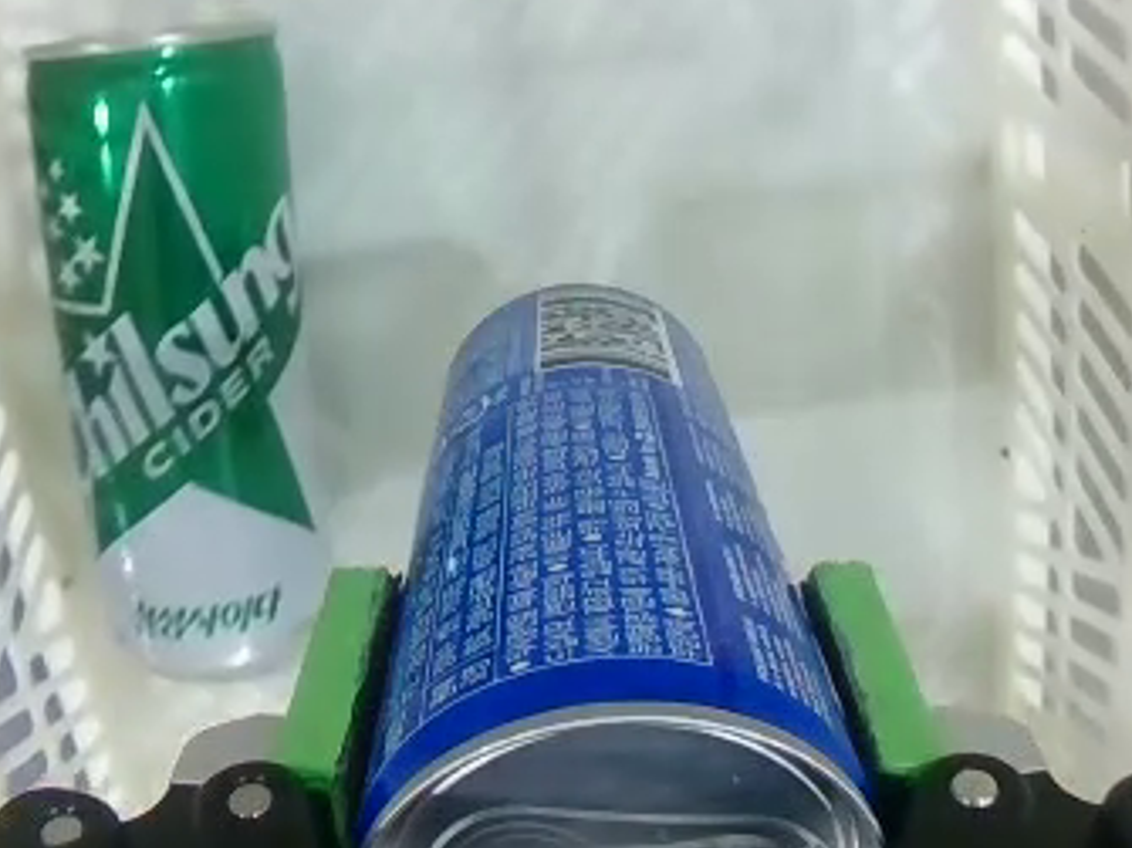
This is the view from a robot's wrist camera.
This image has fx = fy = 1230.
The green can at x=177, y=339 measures 5 centimetres across.
